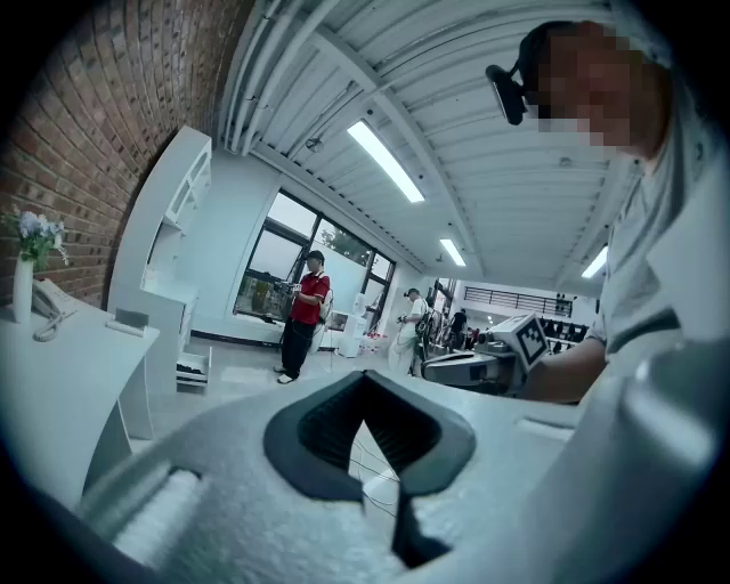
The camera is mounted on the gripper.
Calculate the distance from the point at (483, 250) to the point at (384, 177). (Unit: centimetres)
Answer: approx 251.5 centimetres
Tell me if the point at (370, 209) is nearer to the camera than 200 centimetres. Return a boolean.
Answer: False
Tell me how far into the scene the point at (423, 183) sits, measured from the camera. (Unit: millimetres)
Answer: Maybe 2091 millimetres.
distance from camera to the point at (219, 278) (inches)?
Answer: Roughly 75.6 inches from the viewpoint.
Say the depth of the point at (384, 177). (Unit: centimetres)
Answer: Close to 223.5 centimetres.
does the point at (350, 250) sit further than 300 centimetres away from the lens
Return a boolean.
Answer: True
